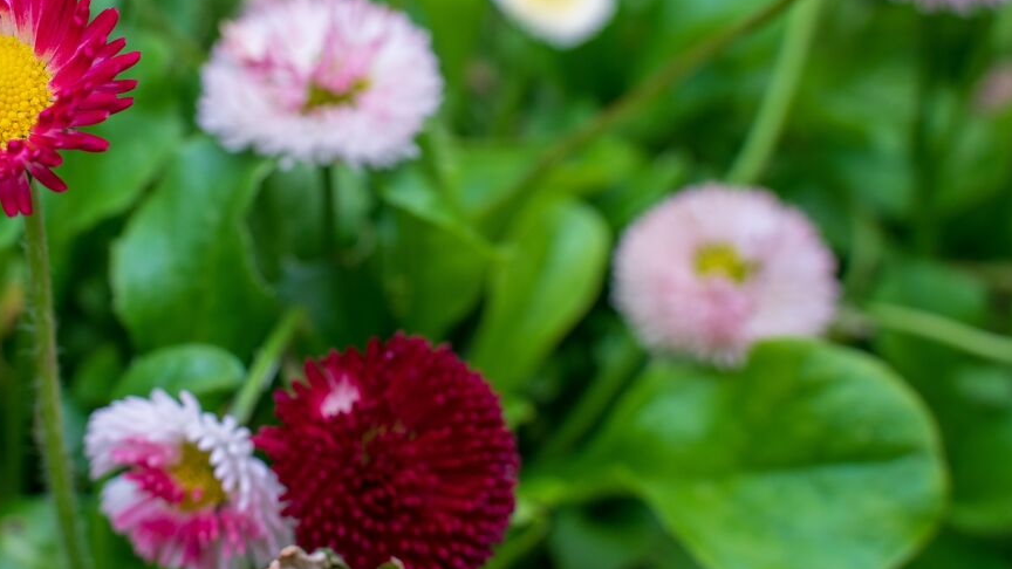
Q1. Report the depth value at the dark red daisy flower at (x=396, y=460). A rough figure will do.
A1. 207 mm

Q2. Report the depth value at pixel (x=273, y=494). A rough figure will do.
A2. 214 mm

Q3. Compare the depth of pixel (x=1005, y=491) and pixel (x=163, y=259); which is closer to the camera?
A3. pixel (x=163, y=259)

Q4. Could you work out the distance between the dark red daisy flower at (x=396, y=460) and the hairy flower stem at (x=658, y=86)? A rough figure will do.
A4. 81 mm

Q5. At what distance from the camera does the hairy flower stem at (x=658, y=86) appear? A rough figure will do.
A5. 259 mm

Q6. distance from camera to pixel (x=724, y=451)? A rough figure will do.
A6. 276 mm

